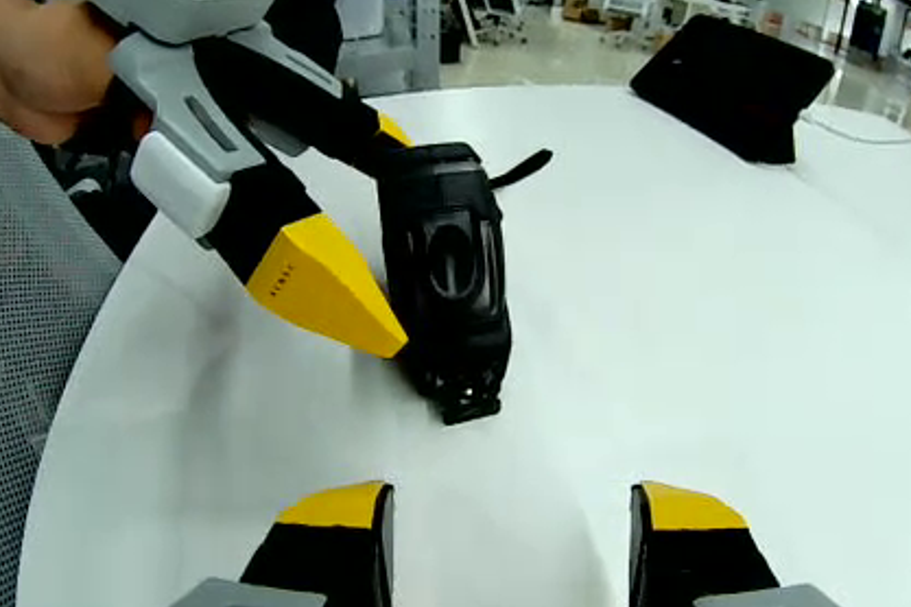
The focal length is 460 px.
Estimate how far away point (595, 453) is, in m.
0.169
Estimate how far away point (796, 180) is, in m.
0.382
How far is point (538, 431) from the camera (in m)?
0.177
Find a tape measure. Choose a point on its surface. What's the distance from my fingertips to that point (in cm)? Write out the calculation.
Where the fingertips would meet: pixel (527, 471), depth ≈ 12.5 cm
Tape measure: pixel (453, 271), depth ≈ 15.8 cm
Forward = object depth − fingertip depth = 15.8 − 12.5 = 3.3 cm
Right of the fingertips ≈ -2.5 cm
Down from the fingertips ≈ -5.8 cm
Straight-line distance = √(forward² + right² + down²) = √(3.3² + (-2.5)² + (-5.8)²) = 7.1 cm
